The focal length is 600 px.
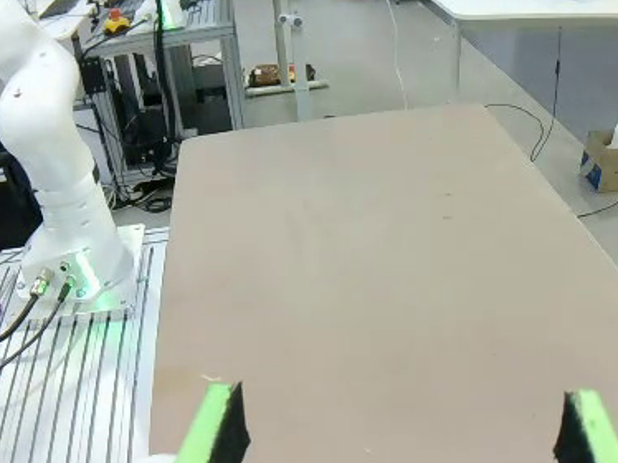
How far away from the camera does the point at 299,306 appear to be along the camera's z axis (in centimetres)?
72.8

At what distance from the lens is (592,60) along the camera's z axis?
11.559 feet

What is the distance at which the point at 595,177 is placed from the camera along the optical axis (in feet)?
7.533

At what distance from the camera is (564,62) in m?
3.500

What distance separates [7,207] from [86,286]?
4.497ft

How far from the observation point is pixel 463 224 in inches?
32.78

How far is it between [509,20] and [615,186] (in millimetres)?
1001

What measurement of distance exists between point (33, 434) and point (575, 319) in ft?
2.433

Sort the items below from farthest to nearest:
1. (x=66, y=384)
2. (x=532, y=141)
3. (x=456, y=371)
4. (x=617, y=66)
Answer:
(x=617, y=66)
(x=532, y=141)
(x=66, y=384)
(x=456, y=371)

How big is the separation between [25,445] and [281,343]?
0.412 metres

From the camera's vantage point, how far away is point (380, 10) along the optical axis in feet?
15.076

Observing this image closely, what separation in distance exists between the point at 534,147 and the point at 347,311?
2220 millimetres

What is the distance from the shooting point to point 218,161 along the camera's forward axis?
103.6 centimetres

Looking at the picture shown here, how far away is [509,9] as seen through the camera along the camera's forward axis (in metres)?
1.706

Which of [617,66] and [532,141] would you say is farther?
[617,66]

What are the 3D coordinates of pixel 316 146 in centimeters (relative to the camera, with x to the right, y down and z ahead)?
(1.2, -15.2, 105.4)

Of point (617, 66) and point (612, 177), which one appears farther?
point (617, 66)

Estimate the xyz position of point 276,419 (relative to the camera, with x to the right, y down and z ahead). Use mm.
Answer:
(-35, 194, 594)

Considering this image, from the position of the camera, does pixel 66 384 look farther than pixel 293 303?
Yes

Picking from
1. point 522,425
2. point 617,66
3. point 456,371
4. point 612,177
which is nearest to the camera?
point 522,425

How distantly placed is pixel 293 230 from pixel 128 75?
200.0 cm

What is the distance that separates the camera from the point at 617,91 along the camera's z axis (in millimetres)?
3094

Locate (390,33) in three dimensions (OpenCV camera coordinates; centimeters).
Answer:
(57.8, -143.2, 411.6)
